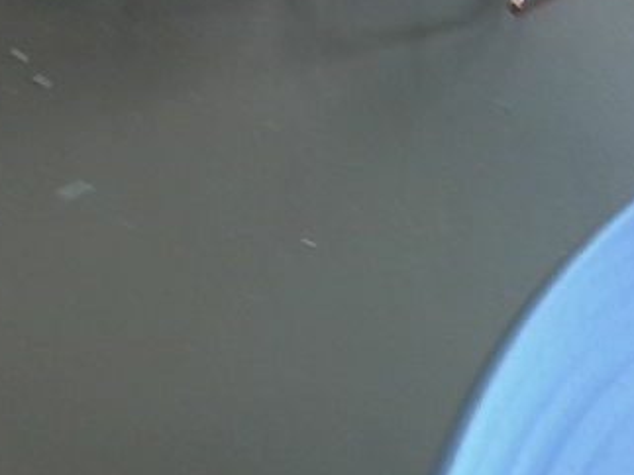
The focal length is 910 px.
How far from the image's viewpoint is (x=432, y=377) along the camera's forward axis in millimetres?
295

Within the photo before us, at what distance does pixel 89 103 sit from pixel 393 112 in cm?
9.4

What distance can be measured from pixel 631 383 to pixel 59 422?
15.9cm

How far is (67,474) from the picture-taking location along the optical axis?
263 millimetres

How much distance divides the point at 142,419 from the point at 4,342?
1.78 inches

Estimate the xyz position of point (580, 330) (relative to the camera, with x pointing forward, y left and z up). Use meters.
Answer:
(0.182, -0.053, -0.019)

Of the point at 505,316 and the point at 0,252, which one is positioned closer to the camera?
the point at 0,252

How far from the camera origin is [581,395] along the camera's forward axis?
18.8 centimetres

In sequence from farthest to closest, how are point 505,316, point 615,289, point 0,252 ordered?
point 505,316
point 0,252
point 615,289

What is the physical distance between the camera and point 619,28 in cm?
31.8

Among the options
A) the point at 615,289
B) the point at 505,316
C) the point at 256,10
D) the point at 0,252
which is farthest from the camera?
the point at 505,316

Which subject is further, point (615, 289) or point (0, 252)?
point (0, 252)

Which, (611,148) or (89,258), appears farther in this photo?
(611,148)

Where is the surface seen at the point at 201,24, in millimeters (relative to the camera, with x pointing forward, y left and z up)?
(277, 35, 64)

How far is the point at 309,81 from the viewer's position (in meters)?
0.286

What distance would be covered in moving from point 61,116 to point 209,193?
0.157ft

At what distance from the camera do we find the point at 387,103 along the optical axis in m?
0.293

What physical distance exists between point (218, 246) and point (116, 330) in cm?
3.9

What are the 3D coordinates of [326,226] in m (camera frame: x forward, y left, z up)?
(0.286, -0.003, 0.003)

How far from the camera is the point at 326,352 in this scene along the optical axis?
28.5 centimetres

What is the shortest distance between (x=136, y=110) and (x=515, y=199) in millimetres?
127

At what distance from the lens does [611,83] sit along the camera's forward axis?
316mm

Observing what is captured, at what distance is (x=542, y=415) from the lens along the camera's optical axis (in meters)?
0.182
